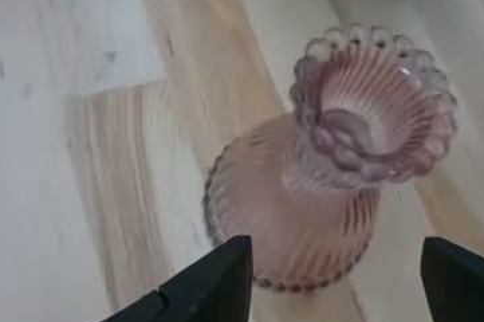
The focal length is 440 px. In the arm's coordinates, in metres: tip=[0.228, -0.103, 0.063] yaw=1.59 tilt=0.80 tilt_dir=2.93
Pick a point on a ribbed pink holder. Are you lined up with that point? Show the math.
Ribbed pink holder: at (330, 153)
Where the gripper would land if lowered vertically: (291, 292)
Error right in the picture ≈ -0.007 m (measured in the arm's xy plane; from this camera angle, the point appears right of the landing spot)
Error up in the picture ≈ 0.018 m
Picture right, in the arm's axes = (cos(yaw), sin(yaw)) = (cos(1.59), sin(1.59)) = (-0.019, 1.000)
Picture up, in the arm's axes = (-sin(yaw), cos(yaw)) = (-1.000, -0.019)
Move = error right × picture right + error up × picture up = -0.007 × (-0.019, 1.000) + 0.018 × (-1.000, -0.019) = (-0.018, -0.007) m
New position = tip + move = (0.228, -0.103) + (-0.018, -0.007) = (0.210, -0.110) m
Length of the move = √((-0.018)² + (-0.007)²) = 0.019 m
Lined up (within 0.02 m)? 0.019 < 0.02, so yes
